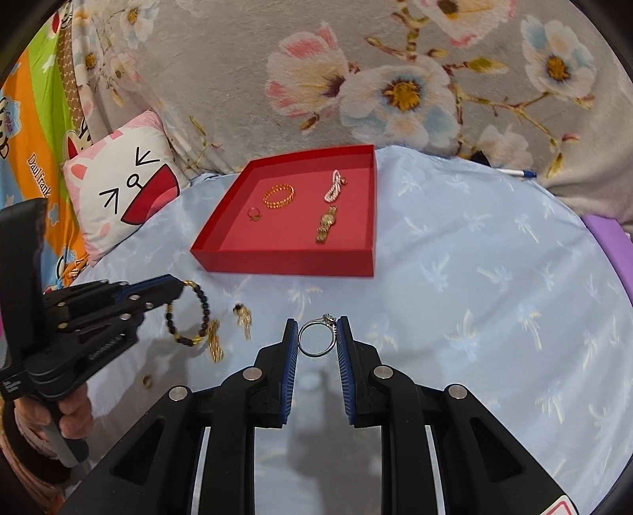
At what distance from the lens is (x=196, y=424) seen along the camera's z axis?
0.061 meters

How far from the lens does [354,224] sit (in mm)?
334

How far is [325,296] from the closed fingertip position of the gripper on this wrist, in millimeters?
141

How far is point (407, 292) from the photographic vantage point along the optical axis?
0.250 m

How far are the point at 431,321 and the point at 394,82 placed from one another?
378mm

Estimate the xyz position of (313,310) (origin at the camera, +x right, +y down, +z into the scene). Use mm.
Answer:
(-6, 47, 260)

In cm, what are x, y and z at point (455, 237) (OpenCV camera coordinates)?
(17.7, -3.6, 27.9)

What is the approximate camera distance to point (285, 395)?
0.073 metres

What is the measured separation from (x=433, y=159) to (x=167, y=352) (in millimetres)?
522

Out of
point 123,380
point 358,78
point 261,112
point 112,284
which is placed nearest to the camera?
point 112,284

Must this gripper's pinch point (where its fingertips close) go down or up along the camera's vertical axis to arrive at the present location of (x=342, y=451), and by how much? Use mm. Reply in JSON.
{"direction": "down", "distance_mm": 110}

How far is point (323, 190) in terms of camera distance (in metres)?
0.399

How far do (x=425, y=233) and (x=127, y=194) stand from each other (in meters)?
0.661

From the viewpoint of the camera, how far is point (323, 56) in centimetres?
30.6

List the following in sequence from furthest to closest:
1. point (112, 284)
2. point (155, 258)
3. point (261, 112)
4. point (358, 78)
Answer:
point (261, 112) → point (155, 258) → point (358, 78) → point (112, 284)

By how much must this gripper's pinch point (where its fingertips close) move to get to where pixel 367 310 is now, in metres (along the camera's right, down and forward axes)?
(0.050, 0.009, 0.117)

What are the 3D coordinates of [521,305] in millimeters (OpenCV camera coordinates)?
(224, 43, 198)

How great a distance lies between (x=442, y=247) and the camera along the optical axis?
0.277 meters

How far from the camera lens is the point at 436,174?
354 mm

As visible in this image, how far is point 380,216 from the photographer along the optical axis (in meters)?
0.336

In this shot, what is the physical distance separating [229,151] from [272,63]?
0.873 feet

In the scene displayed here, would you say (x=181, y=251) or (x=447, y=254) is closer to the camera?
(x=447, y=254)

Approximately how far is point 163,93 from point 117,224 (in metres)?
0.361

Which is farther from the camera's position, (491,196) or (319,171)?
(319,171)

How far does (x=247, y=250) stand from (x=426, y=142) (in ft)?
1.274

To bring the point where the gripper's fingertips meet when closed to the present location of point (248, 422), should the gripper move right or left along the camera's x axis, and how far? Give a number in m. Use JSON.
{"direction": "left", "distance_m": 0.021}
